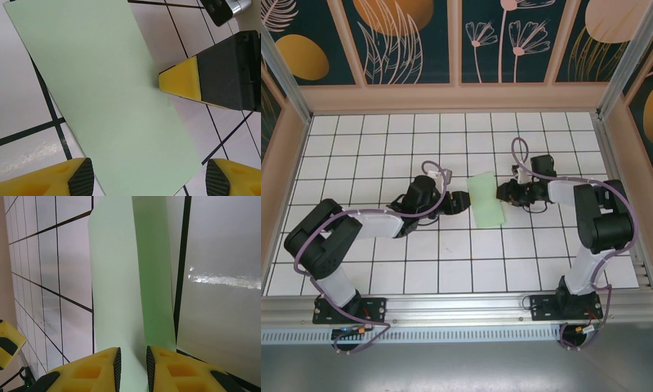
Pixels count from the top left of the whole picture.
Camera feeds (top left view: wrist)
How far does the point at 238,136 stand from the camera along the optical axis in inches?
13.36

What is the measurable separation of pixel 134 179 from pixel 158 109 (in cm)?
7.5

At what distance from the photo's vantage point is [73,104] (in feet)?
0.58

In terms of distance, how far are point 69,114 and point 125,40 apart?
101 millimetres

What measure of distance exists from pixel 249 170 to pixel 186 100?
202mm

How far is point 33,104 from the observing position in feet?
0.52

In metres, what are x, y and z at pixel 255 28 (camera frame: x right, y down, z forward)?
(0.116, -0.064, 0.204)

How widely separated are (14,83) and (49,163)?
0.06 m

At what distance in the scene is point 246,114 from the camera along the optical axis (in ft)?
1.25

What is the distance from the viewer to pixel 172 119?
0.820 feet

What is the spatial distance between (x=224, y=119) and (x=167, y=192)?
0.16 meters

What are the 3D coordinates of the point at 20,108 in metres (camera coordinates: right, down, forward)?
(-0.070, 0.006, 0.153)

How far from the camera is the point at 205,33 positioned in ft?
1.18

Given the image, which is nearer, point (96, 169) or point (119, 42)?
point (96, 169)

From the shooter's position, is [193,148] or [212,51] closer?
[212,51]

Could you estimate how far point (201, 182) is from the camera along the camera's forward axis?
25.3 centimetres

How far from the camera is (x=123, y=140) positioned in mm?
199

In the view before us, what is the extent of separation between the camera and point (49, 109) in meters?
0.17

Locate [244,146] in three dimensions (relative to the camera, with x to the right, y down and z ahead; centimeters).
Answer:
(17.2, 7.3, 34.4)

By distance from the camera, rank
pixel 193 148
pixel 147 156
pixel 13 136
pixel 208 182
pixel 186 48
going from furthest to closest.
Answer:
1. pixel 186 48
2. pixel 193 148
3. pixel 147 156
4. pixel 13 136
5. pixel 208 182

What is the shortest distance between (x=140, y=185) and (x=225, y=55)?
0.13m

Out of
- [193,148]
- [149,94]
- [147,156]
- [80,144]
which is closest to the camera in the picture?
[80,144]

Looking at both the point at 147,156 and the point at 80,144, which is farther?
the point at 147,156
